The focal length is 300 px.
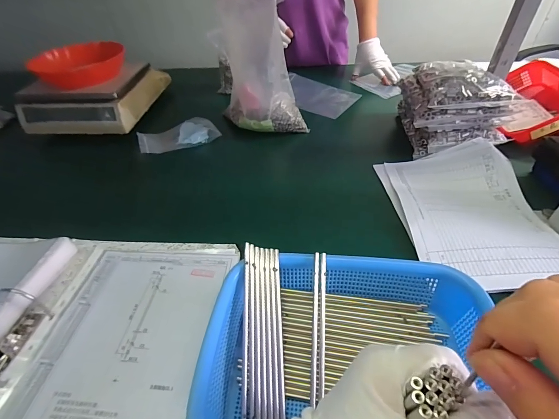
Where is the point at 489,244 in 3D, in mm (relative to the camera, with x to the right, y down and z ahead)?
(301, 50, 427)

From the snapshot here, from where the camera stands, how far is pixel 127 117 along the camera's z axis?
0.684m

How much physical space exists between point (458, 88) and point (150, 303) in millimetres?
611

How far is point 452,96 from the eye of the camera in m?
0.519

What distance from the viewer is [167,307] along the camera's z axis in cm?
39.4

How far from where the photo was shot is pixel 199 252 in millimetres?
462

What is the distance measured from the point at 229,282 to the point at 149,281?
0.482 feet

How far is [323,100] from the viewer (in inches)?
31.53

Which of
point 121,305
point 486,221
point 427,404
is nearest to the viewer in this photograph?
point 427,404

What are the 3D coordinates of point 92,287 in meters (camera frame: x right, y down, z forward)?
(-0.260, 0.107, 0.422)

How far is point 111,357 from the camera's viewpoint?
0.350m

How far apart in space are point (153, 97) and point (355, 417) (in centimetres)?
83.7

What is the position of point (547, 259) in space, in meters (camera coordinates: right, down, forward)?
(0.357, 0.066, 0.395)

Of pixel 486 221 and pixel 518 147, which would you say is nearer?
pixel 486 221

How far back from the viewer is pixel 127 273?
16.96 inches

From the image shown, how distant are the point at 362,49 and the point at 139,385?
92.0cm

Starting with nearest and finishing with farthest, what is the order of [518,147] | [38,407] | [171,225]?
[38,407] → [518,147] → [171,225]

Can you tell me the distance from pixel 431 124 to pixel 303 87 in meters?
0.403

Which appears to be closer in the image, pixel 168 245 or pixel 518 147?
pixel 168 245

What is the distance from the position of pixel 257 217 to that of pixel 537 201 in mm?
694

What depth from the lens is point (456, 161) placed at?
55.5 centimetres

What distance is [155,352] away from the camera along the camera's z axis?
359mm

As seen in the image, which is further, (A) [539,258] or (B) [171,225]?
(B) [171,225]
